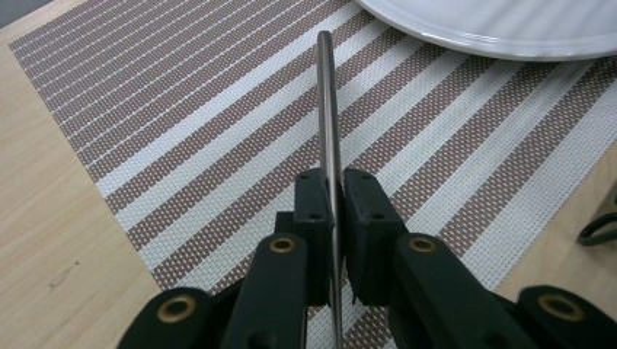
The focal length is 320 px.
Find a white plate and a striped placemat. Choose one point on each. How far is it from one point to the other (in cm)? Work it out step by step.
White plate: at (511, 29), depth: about 16.0 cm
Striped placemat: at (173, 82), depth: about 17.6 cm
Gap across the image: about 18.1 cm
Depth gap = 17.6 - 16.0 = 1.6 cm
Straight-line distance = sqrt(gap across the image^2 + depth gap^2) = sqrt(18.1^2 + 1.6^2) = 18.2 cm
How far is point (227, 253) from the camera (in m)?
0.13
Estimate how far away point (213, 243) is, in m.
0.13
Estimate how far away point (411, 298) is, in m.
0.06
